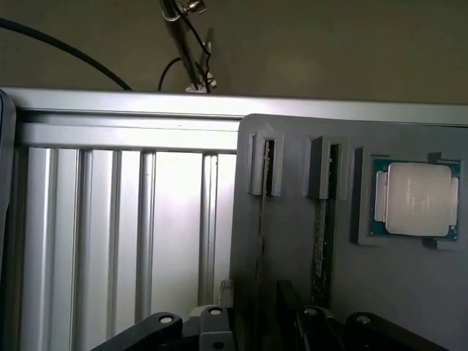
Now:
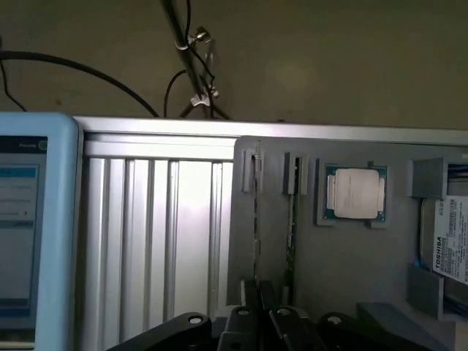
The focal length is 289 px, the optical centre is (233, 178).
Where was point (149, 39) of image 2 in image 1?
[142, 29]
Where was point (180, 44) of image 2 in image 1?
[168, 15]
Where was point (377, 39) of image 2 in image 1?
[387, 28]
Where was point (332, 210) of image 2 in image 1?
[382, 224]
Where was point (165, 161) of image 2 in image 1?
[137, 153]
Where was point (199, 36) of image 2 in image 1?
[192, 5]
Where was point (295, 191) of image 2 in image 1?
[330, 194]
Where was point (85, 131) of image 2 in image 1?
[20, 110]
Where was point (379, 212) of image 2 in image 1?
[450, 227]
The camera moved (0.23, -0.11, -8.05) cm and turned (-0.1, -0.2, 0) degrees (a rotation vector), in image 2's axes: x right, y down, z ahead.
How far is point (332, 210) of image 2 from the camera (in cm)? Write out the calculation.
Match in image 1: (382, 224)
Lens distortion: small
With the camera's turn undone = (382, 224) rotated by (0.1, 0.2, 0) degrees = (383, 224)
Disparity in x = 383 - 332 = 51 px
Pixels from centre = 383 - 233 = 150 px
Depth = (focal length × move right - pixels from centre × move ahead) / disparity = (289 × 0.23 - 150 × (-8.05)) / 51 = (66.47 - (-1207.5)) / 51 = 1273.97 / 51 = 25.0 cm
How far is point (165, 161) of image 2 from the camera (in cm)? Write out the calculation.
Match in image 1: (137, 153)
Lens distortion: small
With the camera's turn undone = (137, 153) rotated by (0.1, 0.2, 0) degrees = (138, 153)
Disparity in x = 138 - 165 = -27 px
Pixels from centre = 138 - 233 = -95 px
Depth = (focal length × move right - pixels from centre × move ahead) / disparity = (289 × 0.23 - (-95) × (-8.05)) / (-27) = (66.47 - 764.75) / (-27) = -698.28 / (-27) = 25.9 cm
